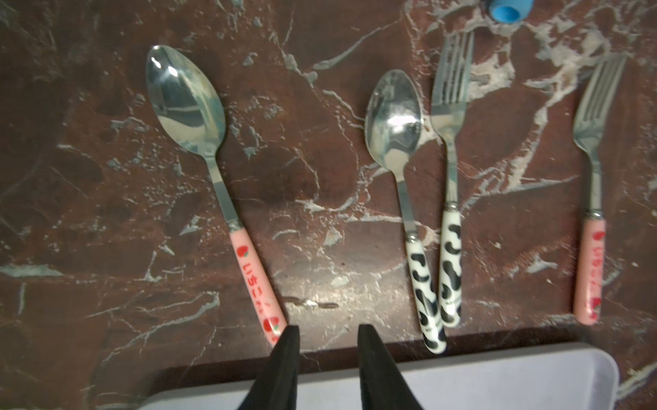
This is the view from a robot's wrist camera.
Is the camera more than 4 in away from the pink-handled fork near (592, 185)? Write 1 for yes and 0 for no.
1
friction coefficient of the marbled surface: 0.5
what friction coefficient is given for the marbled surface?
0.5
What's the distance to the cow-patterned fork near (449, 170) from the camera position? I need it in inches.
6.0 in.
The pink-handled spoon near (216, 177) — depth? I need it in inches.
5.5 in.
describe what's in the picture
Two spoons and two forks with pink or black-and-white patterned handles lie on a brown marbled surface, with a pale tray-like object and dark gripper fingers at the bottom edge and a bit of a blue object at the top.
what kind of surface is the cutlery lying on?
It's lying on a dark brown marble-look surface with pale veins.
